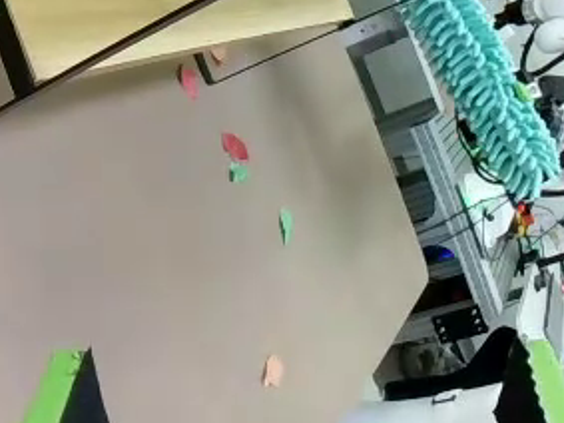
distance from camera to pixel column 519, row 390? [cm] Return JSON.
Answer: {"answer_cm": 13.1}
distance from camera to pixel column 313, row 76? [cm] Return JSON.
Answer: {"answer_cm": 91.8}
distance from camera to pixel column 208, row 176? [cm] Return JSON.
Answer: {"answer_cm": 64.6}
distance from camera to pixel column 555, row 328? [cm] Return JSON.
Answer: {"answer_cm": 246.2}
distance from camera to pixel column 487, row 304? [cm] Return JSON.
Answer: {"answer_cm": 208.9}
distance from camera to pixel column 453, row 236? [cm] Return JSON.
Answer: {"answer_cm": 206.3}
